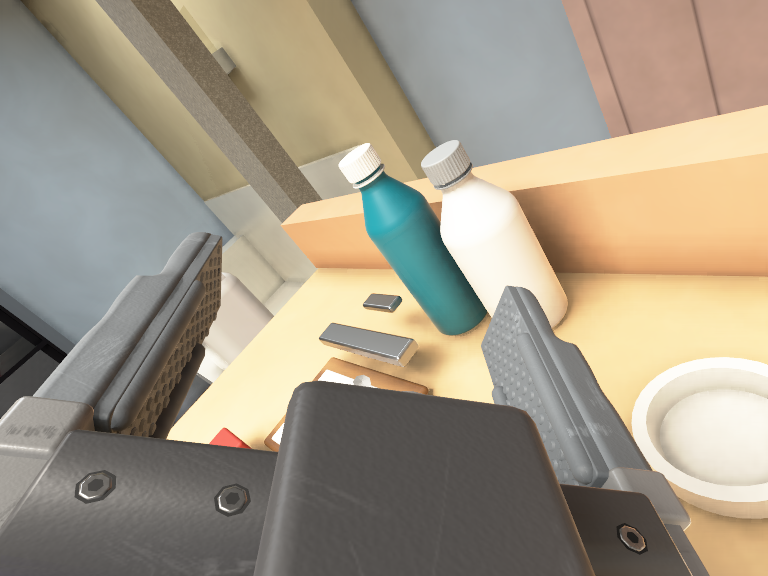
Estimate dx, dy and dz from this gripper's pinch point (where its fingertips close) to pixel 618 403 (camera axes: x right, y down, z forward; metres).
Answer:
(0.152, 0.069, 0.121)

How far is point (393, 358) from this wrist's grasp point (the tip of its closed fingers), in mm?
218

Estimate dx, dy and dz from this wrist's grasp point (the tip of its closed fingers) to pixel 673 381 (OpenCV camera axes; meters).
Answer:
(0.168, 0.049, 0.094)

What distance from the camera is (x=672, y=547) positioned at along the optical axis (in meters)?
0.071

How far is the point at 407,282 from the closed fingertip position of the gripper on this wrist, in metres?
0.230

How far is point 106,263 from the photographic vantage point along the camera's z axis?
2.506 meters

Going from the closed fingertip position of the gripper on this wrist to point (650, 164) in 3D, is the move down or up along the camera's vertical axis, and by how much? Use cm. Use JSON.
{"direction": "up", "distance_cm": 8.0}

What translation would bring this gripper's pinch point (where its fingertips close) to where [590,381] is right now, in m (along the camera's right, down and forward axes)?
(0.062, 0.022, -0.038)

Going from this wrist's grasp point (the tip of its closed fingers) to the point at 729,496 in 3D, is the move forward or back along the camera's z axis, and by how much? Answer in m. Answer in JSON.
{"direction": "forward", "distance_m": 0.042}

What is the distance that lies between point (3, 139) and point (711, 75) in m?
2.839

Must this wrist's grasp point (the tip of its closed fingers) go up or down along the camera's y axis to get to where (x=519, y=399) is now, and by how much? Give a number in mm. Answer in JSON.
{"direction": "down", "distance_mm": 30}

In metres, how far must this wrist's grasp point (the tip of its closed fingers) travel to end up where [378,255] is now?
0.421

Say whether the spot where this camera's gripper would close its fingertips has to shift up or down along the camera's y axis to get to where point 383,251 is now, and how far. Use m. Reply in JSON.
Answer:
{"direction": "up", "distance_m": 0.032}

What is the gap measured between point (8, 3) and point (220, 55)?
1.571 meters

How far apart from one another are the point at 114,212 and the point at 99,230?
12.6cm

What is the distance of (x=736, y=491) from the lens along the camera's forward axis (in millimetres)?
199

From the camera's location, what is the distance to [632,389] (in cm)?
28.1

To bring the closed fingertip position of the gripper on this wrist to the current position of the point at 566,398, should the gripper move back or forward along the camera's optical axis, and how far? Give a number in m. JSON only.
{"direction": "back", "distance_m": 0.046}

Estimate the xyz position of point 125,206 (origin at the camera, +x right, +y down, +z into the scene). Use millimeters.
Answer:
(-1451, -457, 2550)

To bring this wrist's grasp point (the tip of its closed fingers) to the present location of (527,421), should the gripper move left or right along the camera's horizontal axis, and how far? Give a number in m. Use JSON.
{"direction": "right", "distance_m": 0.025}
